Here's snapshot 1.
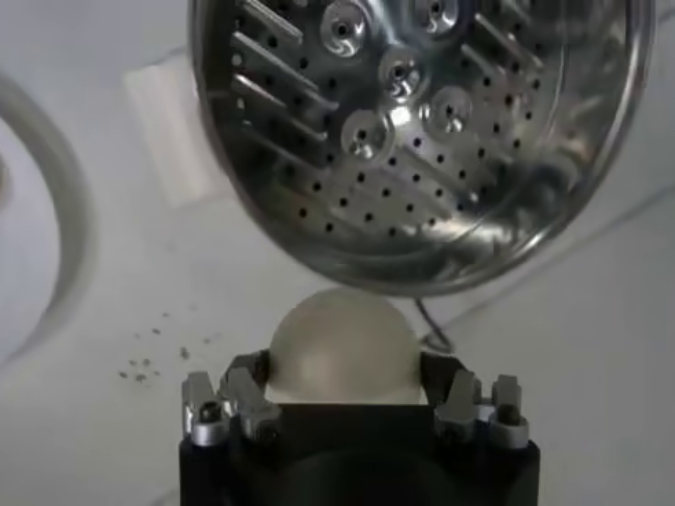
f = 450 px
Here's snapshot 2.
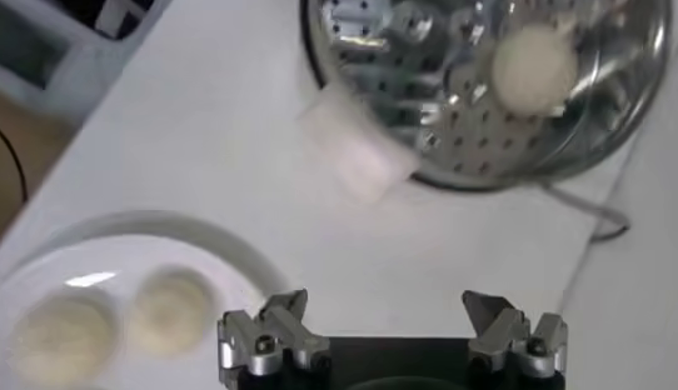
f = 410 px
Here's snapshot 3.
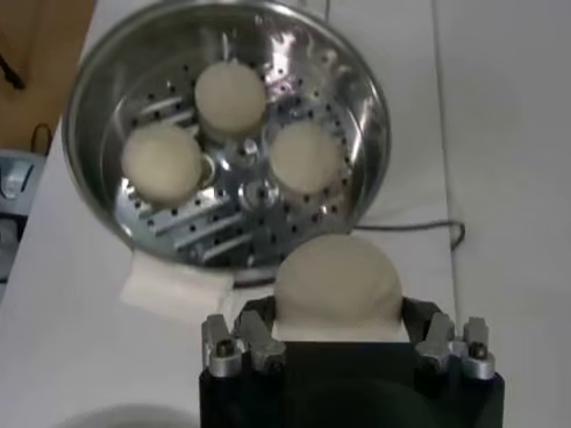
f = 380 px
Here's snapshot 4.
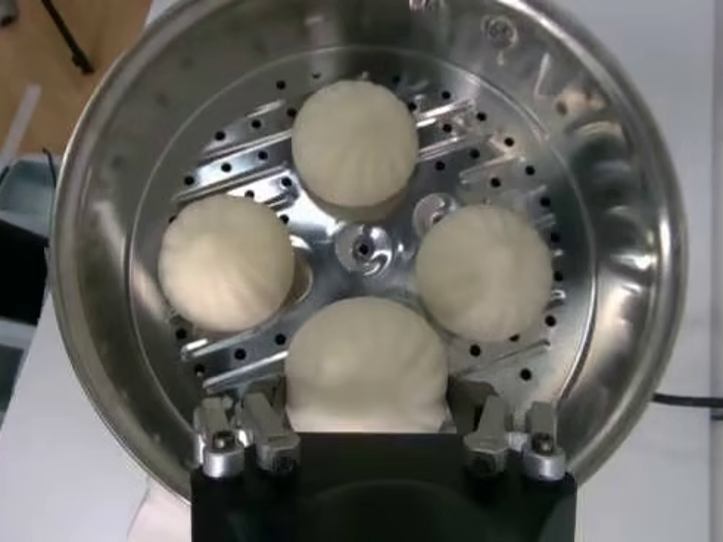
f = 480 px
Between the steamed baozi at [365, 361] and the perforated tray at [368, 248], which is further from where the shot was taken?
the perforated tray
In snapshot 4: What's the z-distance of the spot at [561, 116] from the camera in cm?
about 28.8 cm
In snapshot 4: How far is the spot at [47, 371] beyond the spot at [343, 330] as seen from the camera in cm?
about 18.2 cm
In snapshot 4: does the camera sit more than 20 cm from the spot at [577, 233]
yes
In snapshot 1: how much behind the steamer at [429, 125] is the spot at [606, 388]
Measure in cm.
about 35.9 cm
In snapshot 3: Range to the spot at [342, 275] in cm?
about 22.4 cm
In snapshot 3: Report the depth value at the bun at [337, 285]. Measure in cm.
about 22.2 cm
